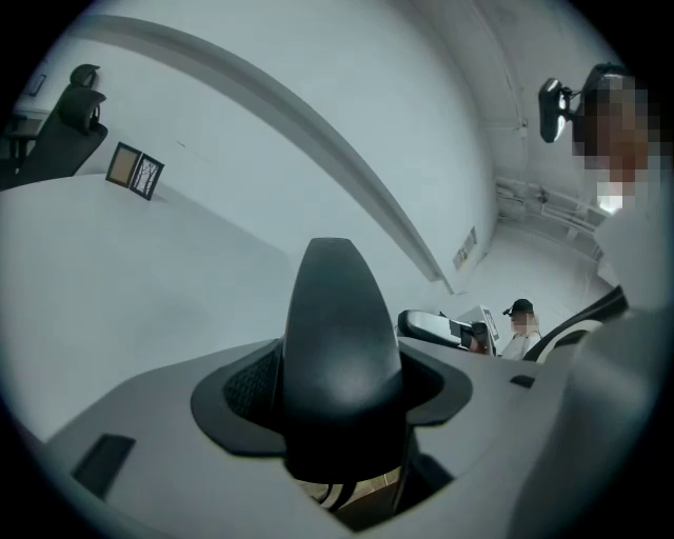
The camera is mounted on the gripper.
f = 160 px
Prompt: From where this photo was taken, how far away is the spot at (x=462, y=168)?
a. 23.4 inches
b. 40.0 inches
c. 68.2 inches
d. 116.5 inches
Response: b

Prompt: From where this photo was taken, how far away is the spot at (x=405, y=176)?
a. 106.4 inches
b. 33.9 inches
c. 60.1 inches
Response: b

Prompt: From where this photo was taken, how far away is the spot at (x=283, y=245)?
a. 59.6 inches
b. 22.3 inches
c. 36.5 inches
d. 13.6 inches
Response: c

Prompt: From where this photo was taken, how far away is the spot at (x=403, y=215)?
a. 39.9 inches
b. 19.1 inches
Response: a

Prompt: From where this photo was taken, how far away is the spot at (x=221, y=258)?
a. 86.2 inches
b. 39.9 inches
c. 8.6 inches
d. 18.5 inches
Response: d

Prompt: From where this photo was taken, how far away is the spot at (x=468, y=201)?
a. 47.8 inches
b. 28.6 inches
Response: a

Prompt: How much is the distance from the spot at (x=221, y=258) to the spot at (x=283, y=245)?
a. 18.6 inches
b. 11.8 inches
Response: a

